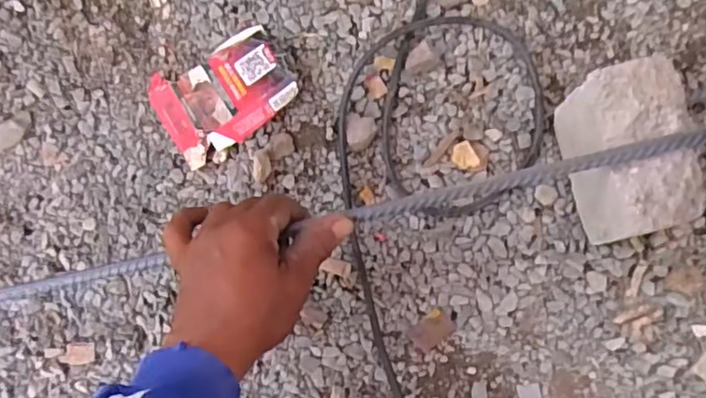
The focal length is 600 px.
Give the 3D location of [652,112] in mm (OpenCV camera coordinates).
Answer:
(187, -54, 392)

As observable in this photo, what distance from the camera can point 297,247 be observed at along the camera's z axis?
37.3 centimetres

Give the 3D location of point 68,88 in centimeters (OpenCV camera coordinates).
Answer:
(-24.5, -9.5, 50.4)

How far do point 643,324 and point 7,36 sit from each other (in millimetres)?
568

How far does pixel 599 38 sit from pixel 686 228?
6.20 inches

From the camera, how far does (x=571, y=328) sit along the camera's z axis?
465 millimetres

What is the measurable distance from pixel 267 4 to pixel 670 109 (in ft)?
1.009

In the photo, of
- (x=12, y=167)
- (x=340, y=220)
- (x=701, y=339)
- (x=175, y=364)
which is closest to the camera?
(x=175, y=364)

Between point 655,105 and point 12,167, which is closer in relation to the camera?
point 655,105

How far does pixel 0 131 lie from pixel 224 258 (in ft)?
0.963

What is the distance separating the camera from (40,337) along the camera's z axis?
48.1cm

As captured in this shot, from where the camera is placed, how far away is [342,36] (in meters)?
0.491

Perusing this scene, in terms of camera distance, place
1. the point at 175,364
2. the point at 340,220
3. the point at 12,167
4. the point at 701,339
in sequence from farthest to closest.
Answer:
the point at 12,167, the point at 701,339, the point at 340,220, the point at 175,364

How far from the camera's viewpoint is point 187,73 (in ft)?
1.622

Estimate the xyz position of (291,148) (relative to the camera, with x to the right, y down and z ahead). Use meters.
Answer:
(-0.051, -0.041, 0.488)

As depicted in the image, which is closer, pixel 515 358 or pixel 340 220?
pixel 340 220

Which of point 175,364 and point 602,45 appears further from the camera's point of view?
point 602,45

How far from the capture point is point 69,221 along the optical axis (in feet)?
1.602

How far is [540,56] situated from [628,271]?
0.176m

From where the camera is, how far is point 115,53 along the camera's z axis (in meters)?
0.505

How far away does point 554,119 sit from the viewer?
47.2 centimetres

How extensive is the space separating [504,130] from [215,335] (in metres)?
0.272

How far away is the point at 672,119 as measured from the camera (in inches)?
15.46
